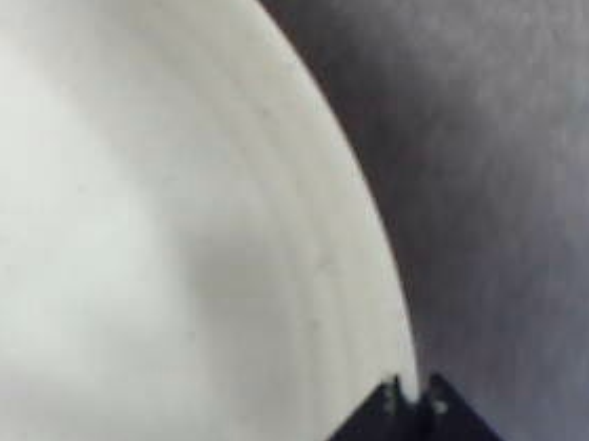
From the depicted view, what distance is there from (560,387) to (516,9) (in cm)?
9.4

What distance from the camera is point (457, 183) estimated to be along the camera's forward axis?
228 mm

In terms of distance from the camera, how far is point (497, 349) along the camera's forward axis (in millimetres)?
222

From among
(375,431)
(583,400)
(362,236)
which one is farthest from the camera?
(583,400)

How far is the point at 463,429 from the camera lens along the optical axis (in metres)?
0.11

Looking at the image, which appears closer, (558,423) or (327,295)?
(327,295)

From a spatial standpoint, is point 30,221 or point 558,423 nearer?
point 30,221

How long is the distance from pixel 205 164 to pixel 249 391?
0.140 ft

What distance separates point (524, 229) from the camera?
22.4cm

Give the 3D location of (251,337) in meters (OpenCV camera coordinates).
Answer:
(-0.008, 0.021, 0.178)

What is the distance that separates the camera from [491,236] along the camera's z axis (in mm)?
225

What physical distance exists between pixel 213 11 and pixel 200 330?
61mm

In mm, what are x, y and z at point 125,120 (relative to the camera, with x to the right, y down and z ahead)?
(-32, -19, 186)

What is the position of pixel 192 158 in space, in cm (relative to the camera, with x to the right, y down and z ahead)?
(-1.9, -1.1, 18.0)

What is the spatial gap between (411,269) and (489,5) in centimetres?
7.0

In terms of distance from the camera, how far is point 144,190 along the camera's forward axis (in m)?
0.19

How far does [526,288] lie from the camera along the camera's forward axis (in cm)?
22.3

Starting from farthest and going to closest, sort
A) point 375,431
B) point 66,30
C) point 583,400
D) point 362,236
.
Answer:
point 583,400 > point 66,30 > point 362,236 > point 375,431

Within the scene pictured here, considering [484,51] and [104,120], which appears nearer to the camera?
[104,120]

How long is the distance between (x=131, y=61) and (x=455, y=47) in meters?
0.09

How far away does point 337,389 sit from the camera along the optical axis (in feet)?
0.53

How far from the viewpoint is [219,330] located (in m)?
0.18

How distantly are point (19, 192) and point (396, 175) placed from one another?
0.278 ft
